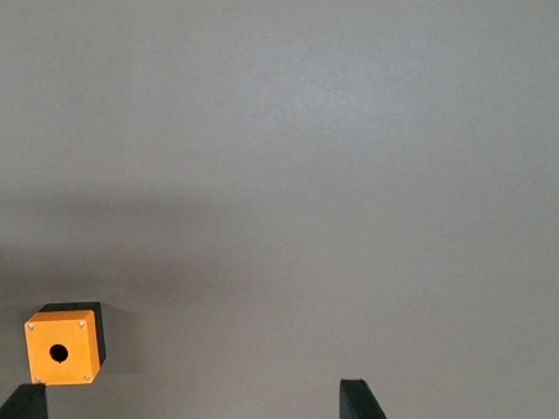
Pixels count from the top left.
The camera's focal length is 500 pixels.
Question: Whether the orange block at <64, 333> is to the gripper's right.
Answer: No

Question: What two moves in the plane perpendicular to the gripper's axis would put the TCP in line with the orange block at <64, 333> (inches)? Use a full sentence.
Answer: The alignment correction needed for the orange block at <64, 333> in gripper coordinates is 6.6 inches left and 5.0 inches down.

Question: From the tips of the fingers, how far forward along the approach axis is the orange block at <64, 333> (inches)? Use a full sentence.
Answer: Projected onto the approach axis, the distance from the fingertips to the orange block at <64, 333> comes to 15.2 inches.

